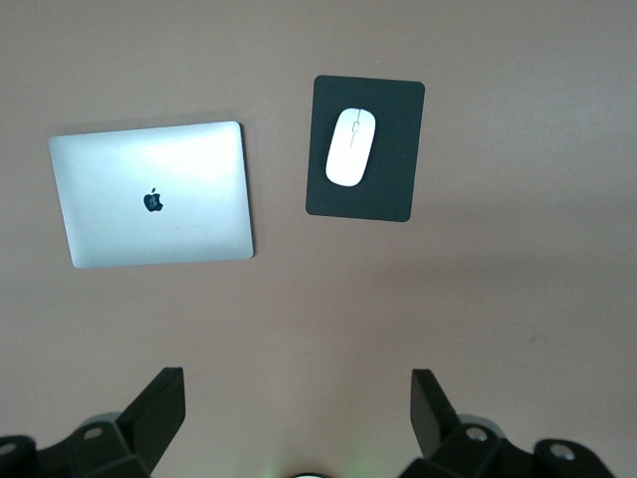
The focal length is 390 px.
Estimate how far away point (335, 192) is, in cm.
60.3
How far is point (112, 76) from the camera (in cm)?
58.1
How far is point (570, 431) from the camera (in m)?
0.67
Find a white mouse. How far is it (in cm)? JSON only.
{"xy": [352, 138], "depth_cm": 56.2}
